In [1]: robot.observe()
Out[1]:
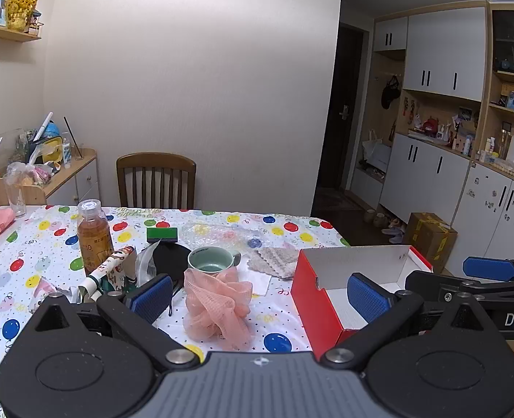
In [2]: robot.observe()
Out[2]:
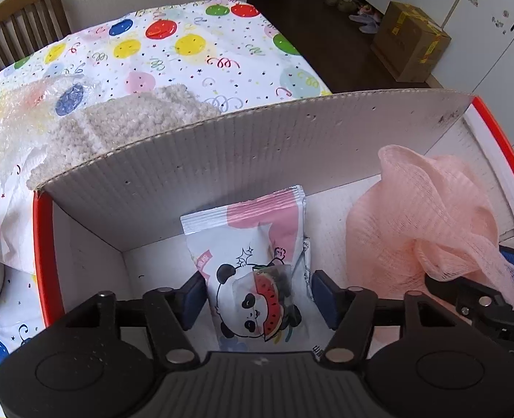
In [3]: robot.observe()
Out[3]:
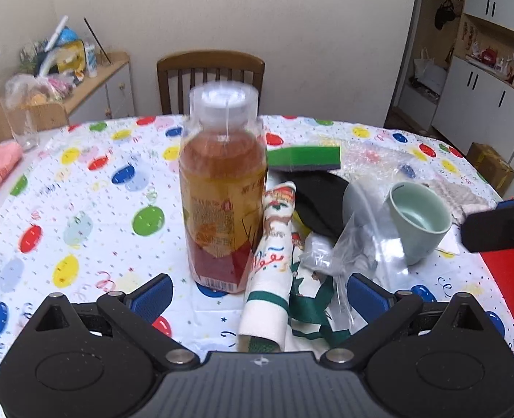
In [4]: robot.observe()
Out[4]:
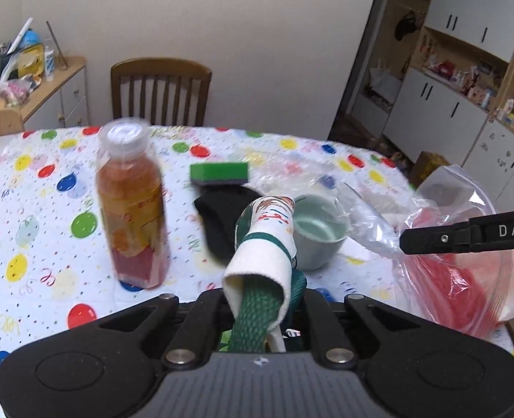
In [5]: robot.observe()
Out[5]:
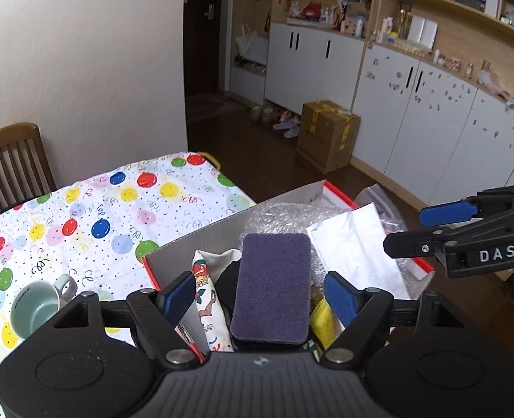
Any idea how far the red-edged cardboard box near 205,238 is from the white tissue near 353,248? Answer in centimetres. roughly 16.7 centimeters
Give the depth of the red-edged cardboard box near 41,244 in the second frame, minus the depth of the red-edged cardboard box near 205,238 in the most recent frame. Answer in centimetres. -23.2 centimeters
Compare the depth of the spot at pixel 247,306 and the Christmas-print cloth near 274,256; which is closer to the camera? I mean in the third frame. the spot at pixel 247,306
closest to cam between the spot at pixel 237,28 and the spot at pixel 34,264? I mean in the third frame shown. the spot at pixel 34,264
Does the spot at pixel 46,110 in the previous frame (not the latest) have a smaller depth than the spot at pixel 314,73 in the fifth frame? yes
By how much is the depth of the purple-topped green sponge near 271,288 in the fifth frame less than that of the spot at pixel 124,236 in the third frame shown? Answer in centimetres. 5.9 centimeters
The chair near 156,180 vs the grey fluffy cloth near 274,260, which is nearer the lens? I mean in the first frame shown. the grey fluffy cloth
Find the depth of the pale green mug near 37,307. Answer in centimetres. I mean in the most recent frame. roughly 25.8 centimeters
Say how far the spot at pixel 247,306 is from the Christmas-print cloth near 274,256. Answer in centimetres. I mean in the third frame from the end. roughly 3.9 centimeters
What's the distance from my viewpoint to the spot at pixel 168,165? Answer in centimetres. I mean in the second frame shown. roughly 11.4 centimeters
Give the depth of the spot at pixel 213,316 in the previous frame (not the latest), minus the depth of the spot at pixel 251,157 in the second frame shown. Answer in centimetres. -5.5 centimeters
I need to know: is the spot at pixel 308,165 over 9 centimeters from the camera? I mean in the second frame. yes
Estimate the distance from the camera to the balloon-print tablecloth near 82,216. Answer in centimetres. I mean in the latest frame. roughly 43.6 centimeters
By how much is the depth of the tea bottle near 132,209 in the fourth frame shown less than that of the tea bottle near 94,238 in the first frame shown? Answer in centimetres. 18.4 centimeters
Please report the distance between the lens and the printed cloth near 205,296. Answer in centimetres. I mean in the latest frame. roughly 25.1 centimeters
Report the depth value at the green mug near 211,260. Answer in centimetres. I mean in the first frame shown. roughly 53.3 centimeters
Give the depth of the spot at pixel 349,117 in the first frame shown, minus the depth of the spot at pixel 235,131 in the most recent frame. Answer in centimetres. 74.8 centimeters
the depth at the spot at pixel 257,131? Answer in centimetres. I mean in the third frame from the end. roughly 17.5 centimeters
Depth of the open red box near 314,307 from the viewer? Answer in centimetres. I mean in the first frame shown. roughly 40.7 centimeters
